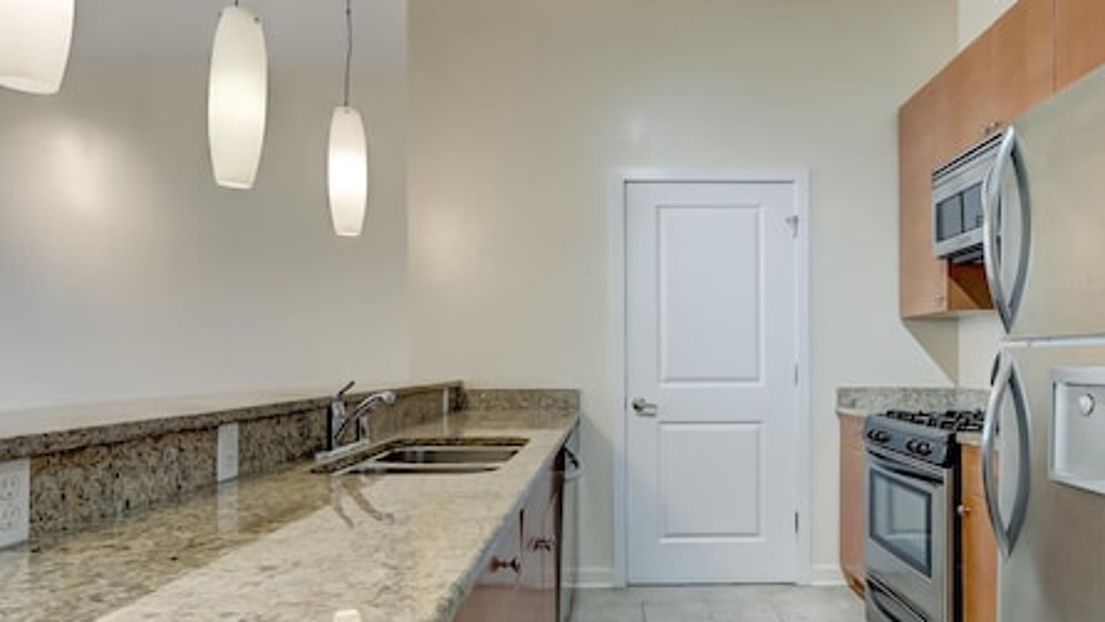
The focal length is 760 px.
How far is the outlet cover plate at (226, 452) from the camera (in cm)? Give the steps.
Edge pixels: (227, 423), (227, 480)
True span ≈ 12.8 cm
Span in the image = 480 - 423 = 57 px
Depth = focal length · true span / span in the image = 760 · 12.8 / 57 = 170.7 cm
